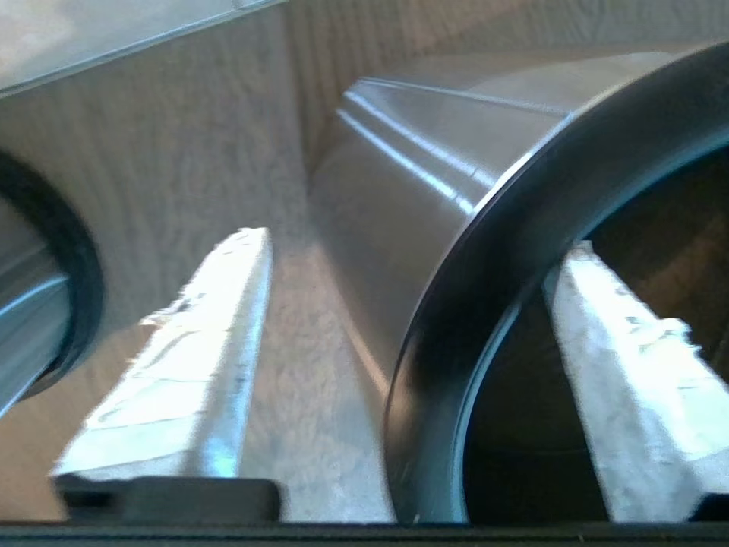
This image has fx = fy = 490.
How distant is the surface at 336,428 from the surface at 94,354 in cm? 24.2
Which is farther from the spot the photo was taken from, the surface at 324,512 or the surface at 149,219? surface at 324,512
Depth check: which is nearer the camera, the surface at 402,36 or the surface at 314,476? surface at 402,36
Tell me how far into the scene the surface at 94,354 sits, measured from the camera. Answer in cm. 44.4
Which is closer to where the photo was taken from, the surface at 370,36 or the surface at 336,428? surface at 370,36
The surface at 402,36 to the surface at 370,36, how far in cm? 3.0
